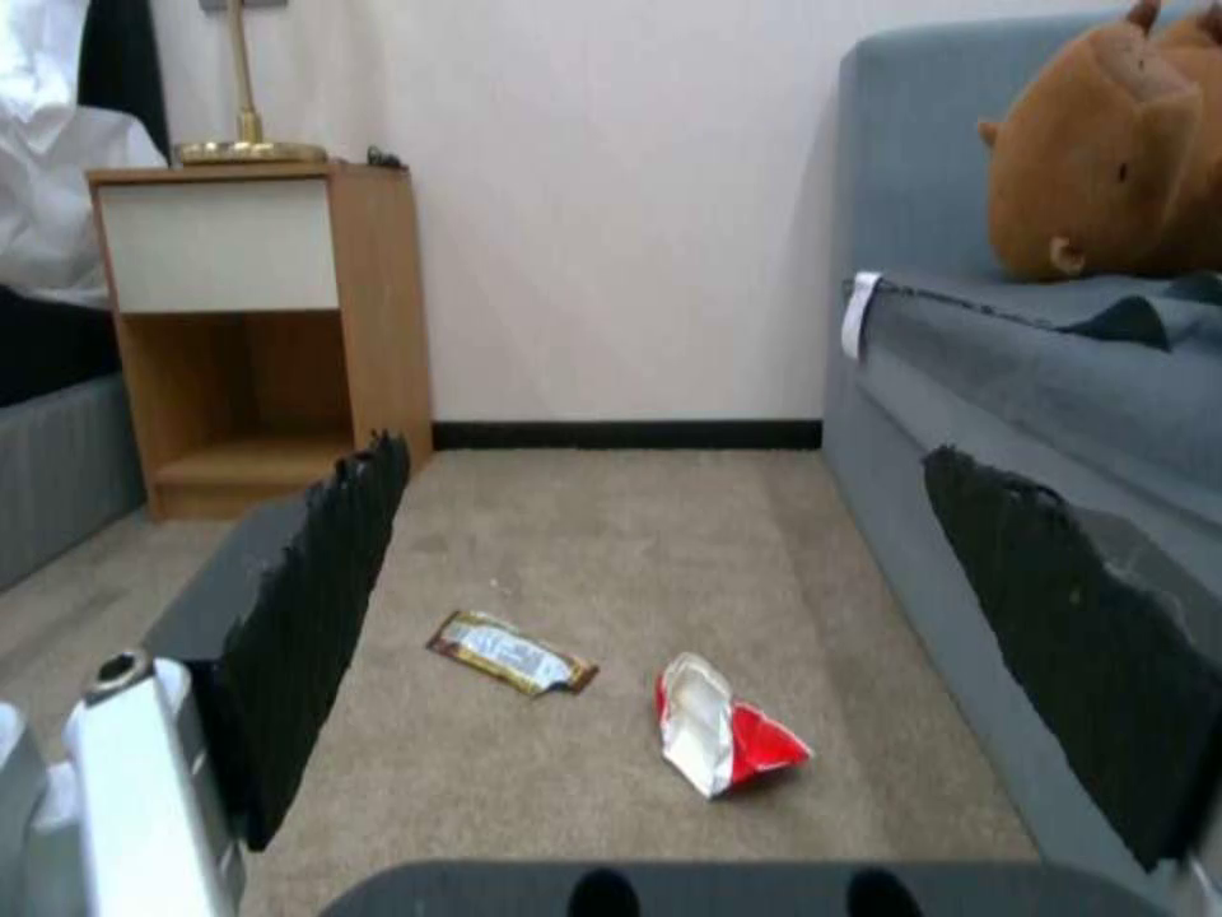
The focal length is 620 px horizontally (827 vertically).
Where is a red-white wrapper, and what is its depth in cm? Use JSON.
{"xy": [719, 740], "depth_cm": 56.8}
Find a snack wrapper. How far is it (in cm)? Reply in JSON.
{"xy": [472, 638], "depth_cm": 75.1}
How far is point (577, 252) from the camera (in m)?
1.26
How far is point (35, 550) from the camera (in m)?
0.92
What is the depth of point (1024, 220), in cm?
71.5
